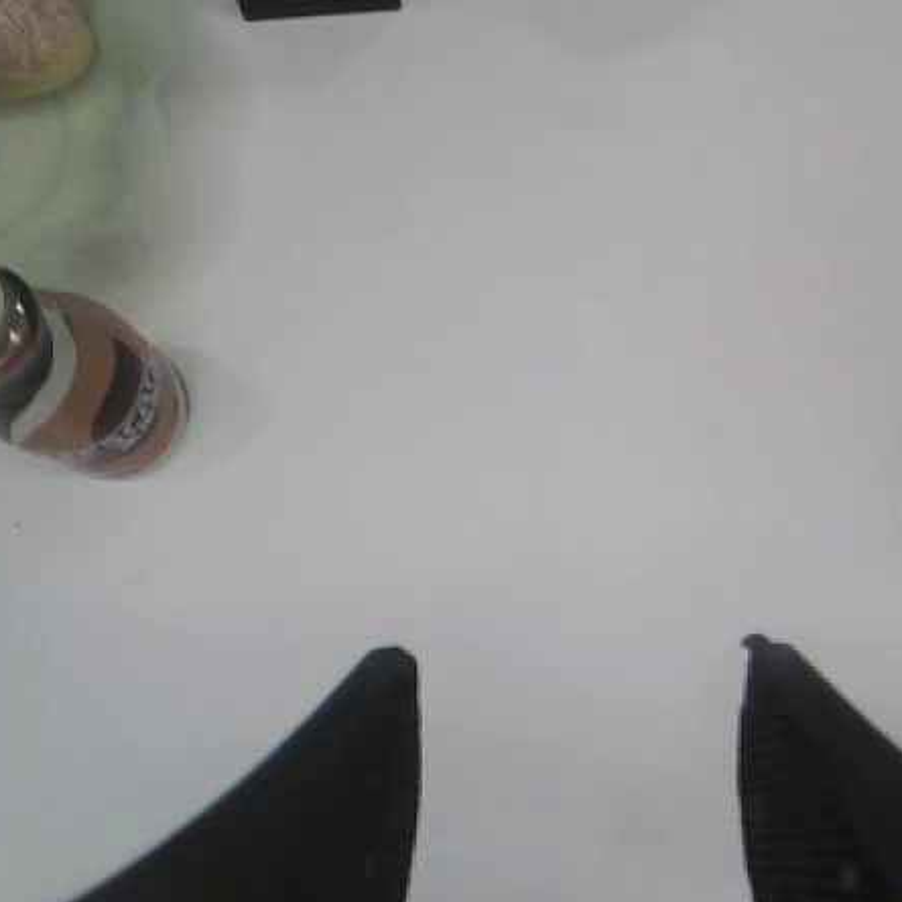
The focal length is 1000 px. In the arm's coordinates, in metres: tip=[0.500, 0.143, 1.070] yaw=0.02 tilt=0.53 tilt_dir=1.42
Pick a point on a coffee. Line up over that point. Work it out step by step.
Coffee: at (63, 376)
Going straight down, the gripper lands at: (498, 639)
Offset right in the image ≈ -0.141 m
Offset up in the image ≈ 0.085 m
Image right, in the arm's axes = (cos(yaw), sin(yaw)) = (cos(0.02), sin(0.02)) = (1.000, 0.020)
Image up, in the arm's axes = (-sin(yaw), cos(yaw)) = (-0.020, 1.000)
Move = offset right × image right + offset up × image up = -0.141 × (1.000, 0.020) + 0.085 × (-0.020, 1.000) = (-0.143, 0.082) m
Target = tip + move = (0.500, 0.143) + (-0.143, 0.082) = (0.357, 0.225) m
Distance to move = √((-0.143)² + 0.082²) = 0.165 m
Lined up already (within 0.02 m)? 0.165 ≥ 0.02, so no
